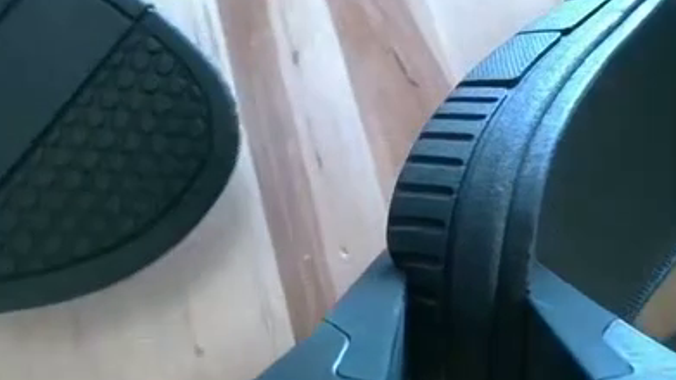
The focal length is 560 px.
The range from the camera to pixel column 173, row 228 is 17.2 cm.
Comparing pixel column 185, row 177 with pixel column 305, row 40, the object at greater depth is pixel column 305, row 40.
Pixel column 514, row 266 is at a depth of 8.1 cm.
